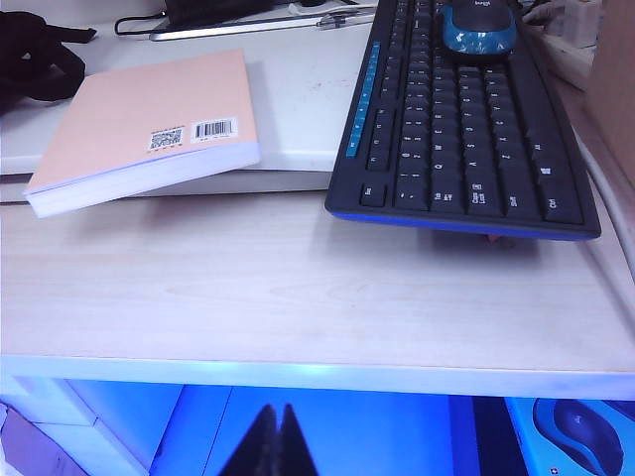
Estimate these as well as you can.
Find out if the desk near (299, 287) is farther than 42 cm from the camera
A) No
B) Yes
A
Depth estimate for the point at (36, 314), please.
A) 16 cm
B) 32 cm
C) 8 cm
B
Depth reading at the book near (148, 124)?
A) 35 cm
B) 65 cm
A
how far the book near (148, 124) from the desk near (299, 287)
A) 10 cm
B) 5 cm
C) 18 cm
C
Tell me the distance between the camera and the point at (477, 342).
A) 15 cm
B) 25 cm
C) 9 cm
B
